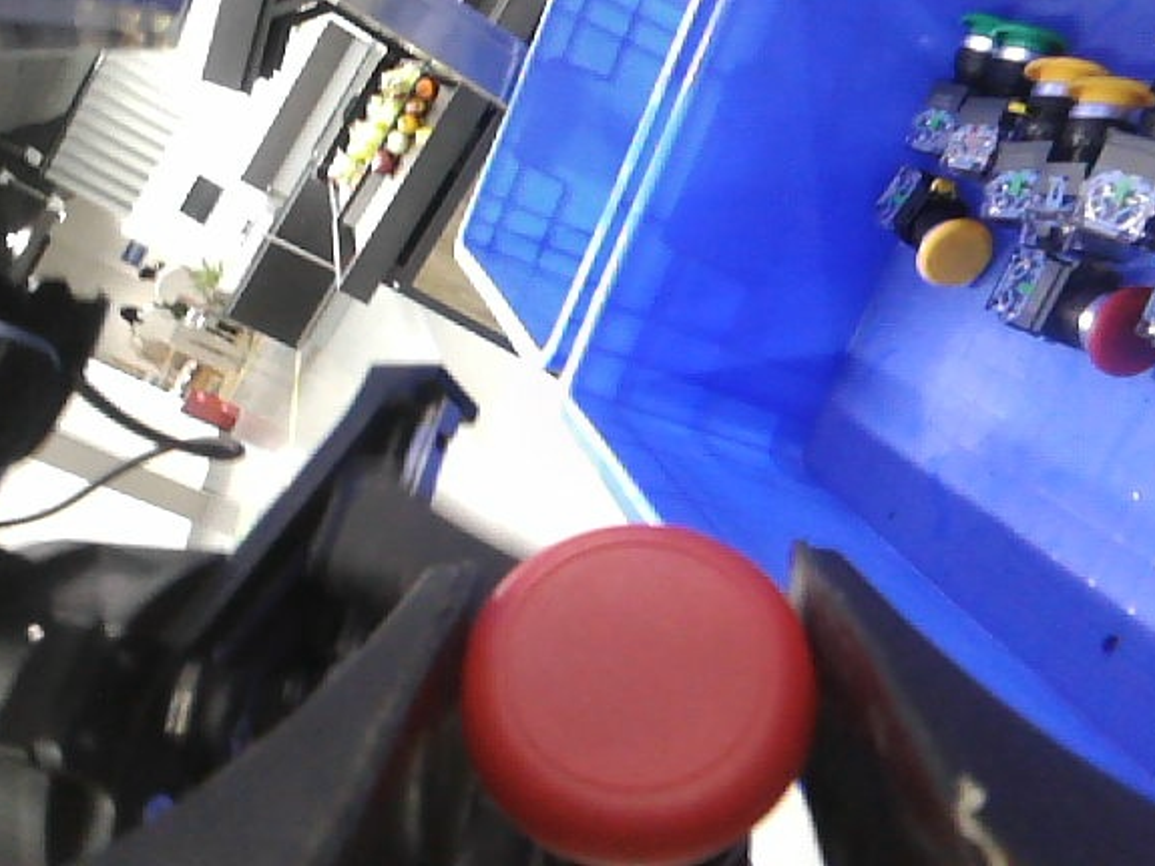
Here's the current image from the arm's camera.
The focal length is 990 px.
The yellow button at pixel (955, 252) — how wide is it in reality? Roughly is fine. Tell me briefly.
Somewhere near 36 mm.

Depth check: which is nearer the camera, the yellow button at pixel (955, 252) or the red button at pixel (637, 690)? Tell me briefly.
Looks like the red button.

